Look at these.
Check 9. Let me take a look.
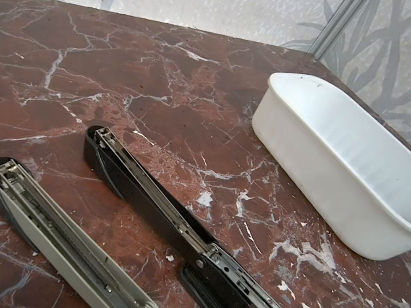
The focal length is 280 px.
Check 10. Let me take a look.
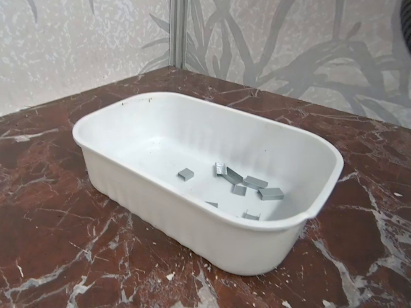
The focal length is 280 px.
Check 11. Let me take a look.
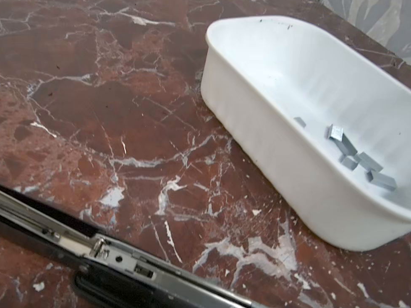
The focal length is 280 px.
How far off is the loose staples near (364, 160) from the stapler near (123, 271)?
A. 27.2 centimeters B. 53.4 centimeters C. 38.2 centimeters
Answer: A
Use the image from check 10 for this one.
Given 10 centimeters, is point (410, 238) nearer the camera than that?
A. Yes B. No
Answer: B
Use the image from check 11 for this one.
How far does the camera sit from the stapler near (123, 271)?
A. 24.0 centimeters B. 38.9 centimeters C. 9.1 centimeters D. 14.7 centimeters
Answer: D
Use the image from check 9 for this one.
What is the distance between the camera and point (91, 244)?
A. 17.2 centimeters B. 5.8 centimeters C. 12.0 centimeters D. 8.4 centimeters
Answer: A
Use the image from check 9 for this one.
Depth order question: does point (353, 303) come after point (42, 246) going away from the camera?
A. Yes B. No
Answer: A
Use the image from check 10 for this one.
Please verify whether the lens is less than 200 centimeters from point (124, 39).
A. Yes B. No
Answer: A
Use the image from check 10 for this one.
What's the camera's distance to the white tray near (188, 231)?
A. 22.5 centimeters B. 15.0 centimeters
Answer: A
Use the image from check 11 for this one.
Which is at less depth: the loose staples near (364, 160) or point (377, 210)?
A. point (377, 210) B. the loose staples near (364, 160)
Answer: A
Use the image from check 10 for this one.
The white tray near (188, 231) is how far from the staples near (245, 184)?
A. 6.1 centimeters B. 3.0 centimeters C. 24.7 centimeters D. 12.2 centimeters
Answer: D
